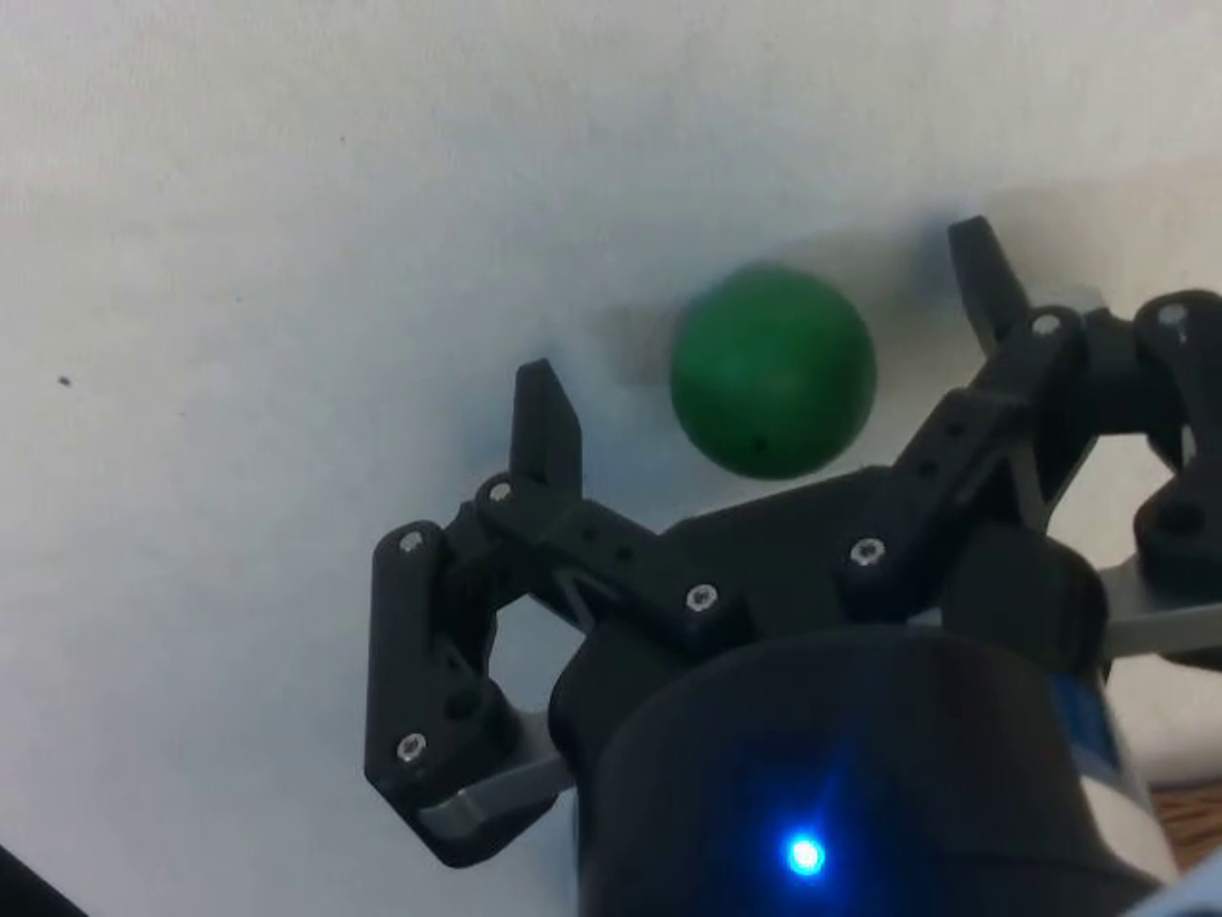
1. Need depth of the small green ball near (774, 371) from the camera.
about 223mm
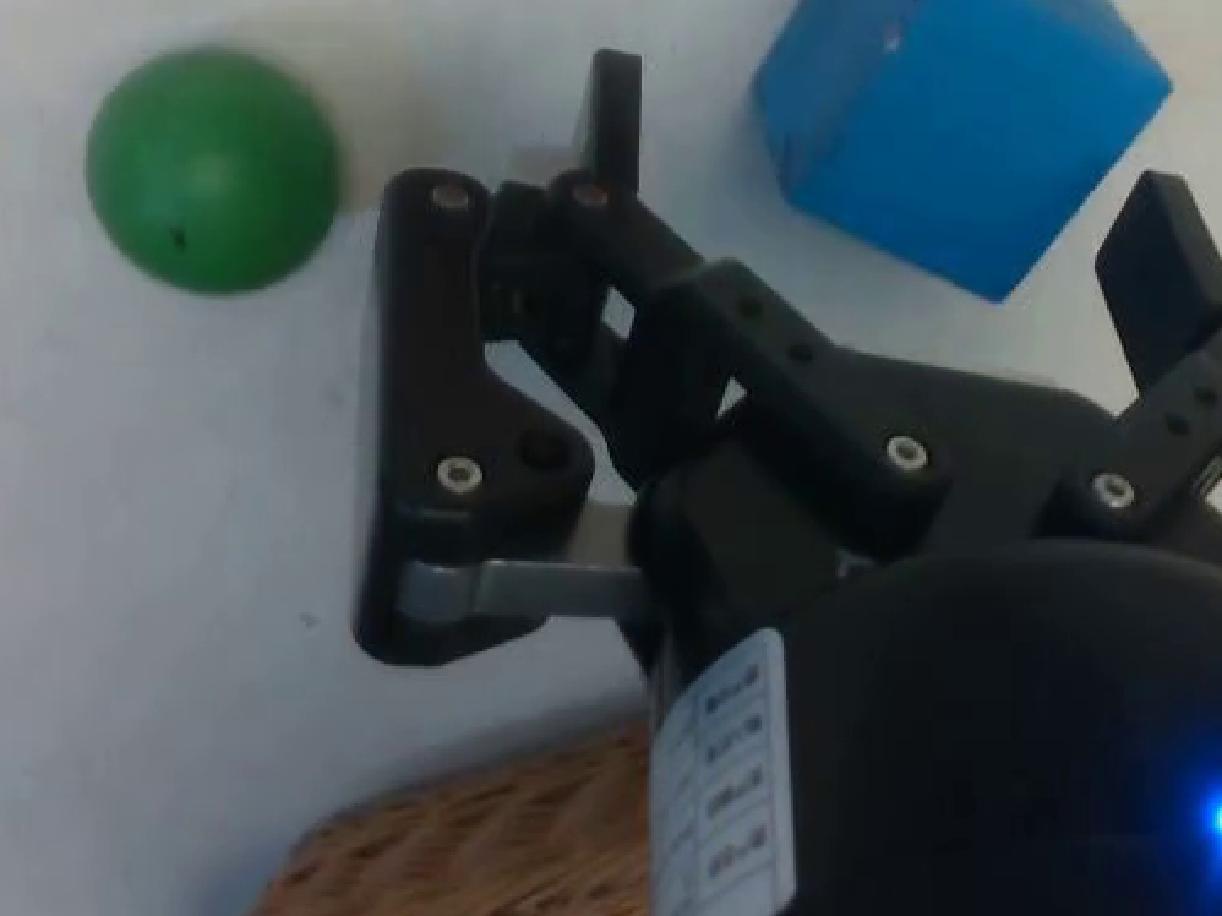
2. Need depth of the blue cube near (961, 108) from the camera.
about 240mm
